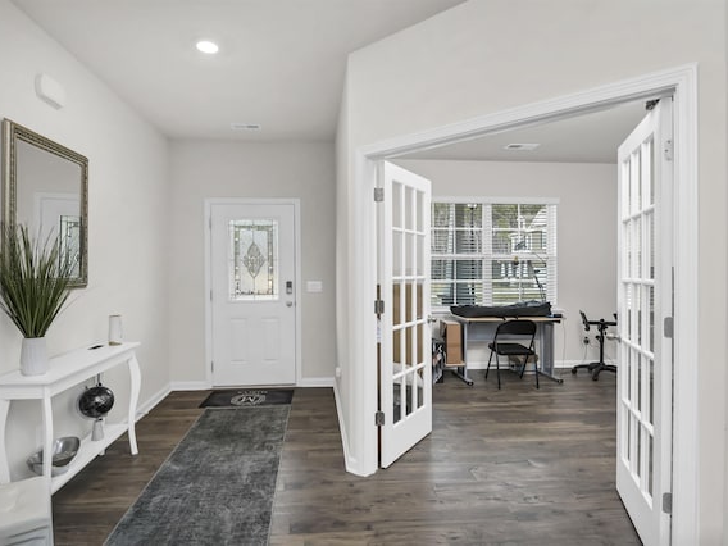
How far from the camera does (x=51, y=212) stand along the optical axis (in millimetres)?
2283

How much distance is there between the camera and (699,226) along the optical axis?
1.41m

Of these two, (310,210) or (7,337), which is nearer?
(7,337)

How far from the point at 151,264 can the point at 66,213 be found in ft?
4.38

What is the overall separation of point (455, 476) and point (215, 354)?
2842 millimetres

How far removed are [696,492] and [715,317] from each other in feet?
2.04

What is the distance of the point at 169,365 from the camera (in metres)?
4.19

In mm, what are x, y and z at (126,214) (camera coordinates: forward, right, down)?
(3209, -1941, -474)

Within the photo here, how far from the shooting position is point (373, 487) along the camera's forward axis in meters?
2.31

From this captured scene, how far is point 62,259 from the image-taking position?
2320 millimetres

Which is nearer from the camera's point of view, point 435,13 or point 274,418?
point 435,13

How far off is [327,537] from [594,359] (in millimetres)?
4538

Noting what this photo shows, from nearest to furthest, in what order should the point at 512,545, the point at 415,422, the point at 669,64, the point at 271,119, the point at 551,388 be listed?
the point at 669,64 < the point at 512,545 < the point at 415,422 < the point at 271,119 < the point at 551,388

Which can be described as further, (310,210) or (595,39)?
(310,210)

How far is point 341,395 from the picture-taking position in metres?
3.37

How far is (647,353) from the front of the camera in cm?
185

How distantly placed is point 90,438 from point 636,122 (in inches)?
200

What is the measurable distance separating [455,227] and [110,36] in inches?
156

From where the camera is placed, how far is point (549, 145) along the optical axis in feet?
14.6

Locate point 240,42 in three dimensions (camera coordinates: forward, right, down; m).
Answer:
(2.39, -0.75, -1.38)

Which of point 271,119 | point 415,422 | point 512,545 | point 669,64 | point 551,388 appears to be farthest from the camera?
point 551,388

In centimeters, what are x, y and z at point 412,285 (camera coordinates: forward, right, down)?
(289, 34, 9)

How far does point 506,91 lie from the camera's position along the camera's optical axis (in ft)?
6.10
